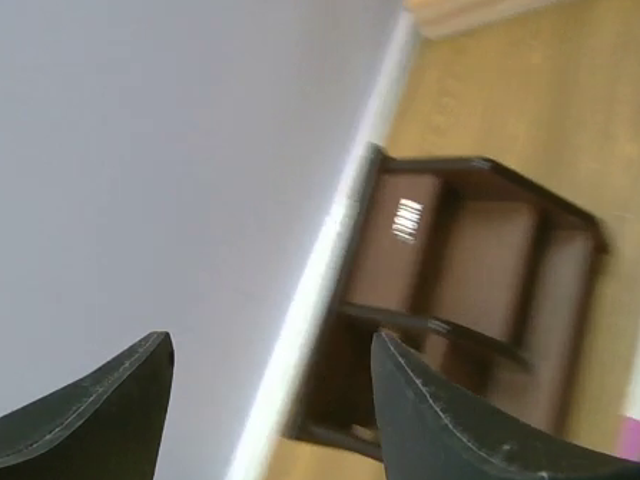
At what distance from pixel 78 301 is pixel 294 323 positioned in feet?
0.722

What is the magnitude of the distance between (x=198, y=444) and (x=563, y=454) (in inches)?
18.97

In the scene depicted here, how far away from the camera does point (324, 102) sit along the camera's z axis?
1.889ft

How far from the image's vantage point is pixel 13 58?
36.3 cm

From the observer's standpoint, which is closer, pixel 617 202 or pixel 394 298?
pixel 394 298

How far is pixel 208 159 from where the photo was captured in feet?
1.590

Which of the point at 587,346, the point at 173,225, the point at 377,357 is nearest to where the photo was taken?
the point at 377,357

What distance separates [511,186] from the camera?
35.1 cm

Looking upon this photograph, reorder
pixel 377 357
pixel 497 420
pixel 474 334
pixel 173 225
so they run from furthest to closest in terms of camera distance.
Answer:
1. pixel 173 225
2. pixel 474 334
3. pixel 377 357
4. pixel 497 420

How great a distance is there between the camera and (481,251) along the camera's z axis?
1.205 feet

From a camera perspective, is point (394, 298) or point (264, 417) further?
point (264, 417)

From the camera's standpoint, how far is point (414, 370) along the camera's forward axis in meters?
0.113

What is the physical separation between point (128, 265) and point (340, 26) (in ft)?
1.065

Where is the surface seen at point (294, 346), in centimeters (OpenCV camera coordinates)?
(-2.6, 10.5, 54.8)

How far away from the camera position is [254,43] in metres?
0.506

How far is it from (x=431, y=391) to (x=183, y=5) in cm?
43.1

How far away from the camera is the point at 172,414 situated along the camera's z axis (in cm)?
47.9

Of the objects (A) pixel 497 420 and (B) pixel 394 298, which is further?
(B) pixel 394 298

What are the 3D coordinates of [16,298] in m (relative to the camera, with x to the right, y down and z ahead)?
(-0.211, 0.041, 0.377)

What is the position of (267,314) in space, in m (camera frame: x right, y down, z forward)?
(-0.052, 0.074, 0.548)

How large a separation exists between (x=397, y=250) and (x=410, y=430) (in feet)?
0.852

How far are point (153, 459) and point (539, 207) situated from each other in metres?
0.306

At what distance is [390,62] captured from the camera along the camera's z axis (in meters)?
0.627
